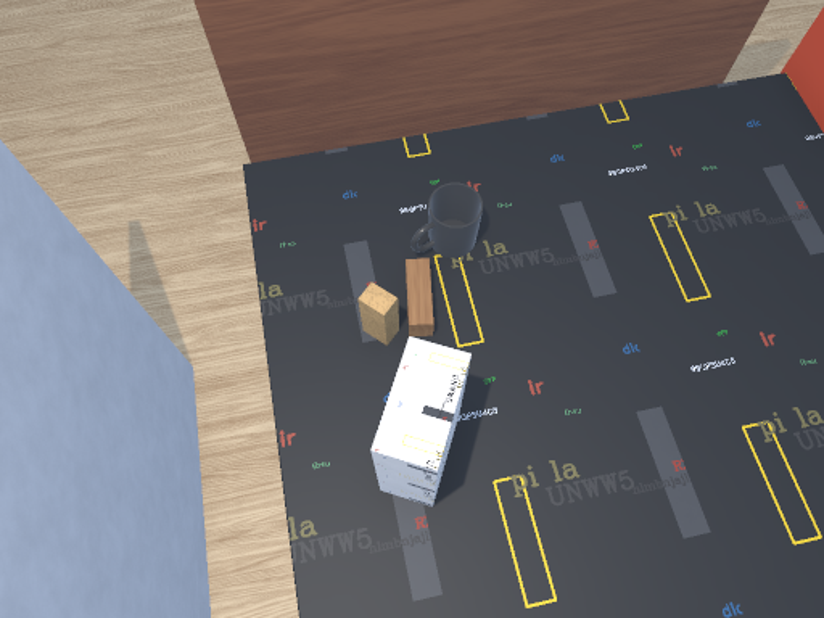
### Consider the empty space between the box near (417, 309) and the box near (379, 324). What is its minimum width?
around 1.4 centimetres

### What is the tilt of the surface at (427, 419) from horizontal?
around 0°

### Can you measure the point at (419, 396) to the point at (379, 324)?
around 23.4 centimetres

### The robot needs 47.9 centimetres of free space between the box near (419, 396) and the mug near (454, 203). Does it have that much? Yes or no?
no

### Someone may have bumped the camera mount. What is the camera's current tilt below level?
around 64°

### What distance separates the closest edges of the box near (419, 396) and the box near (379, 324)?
around 8.9 centimetres

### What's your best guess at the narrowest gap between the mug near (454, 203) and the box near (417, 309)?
around 1.6 centimetres

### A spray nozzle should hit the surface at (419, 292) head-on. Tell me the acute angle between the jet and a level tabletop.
around 90°

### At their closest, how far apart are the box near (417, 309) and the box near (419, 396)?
around 9.7 centimetres

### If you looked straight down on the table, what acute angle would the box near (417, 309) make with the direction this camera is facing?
around 2°

